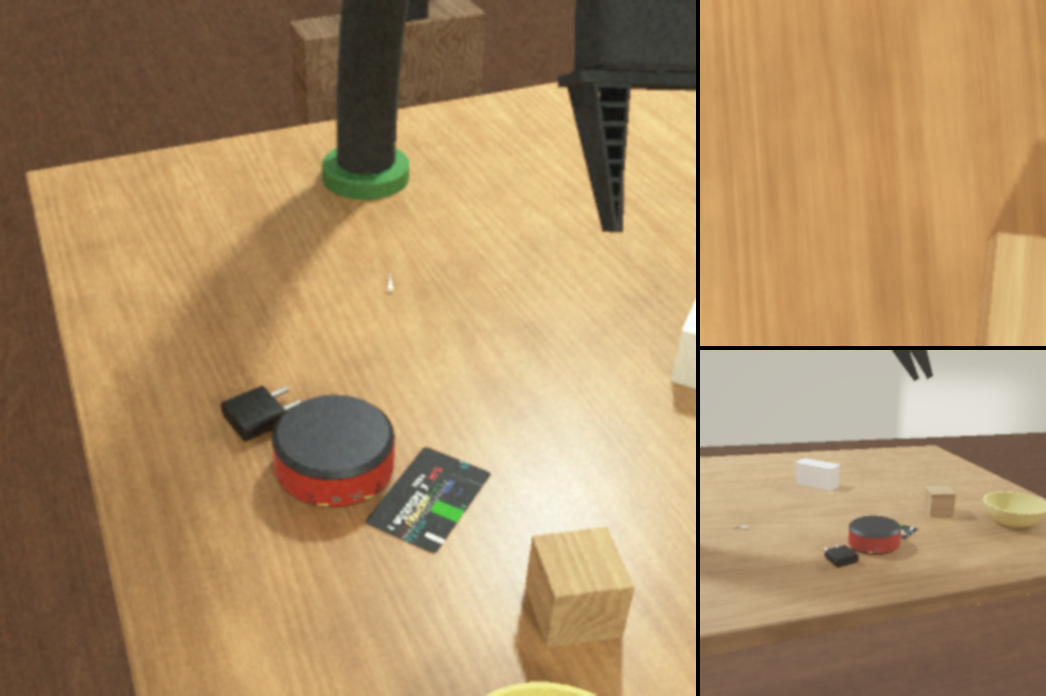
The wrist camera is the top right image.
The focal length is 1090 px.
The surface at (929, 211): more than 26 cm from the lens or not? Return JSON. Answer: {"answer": true}
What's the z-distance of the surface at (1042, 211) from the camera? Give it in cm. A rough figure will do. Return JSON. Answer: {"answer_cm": 42}
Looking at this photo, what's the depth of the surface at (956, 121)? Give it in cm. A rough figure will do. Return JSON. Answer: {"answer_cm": 43}
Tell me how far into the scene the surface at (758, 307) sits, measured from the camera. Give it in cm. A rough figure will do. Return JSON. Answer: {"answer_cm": 42}
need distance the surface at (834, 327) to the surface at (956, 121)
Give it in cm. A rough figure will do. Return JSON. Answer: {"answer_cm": 9}
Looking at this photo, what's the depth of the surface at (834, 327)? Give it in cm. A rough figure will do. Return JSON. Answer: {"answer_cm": 42}
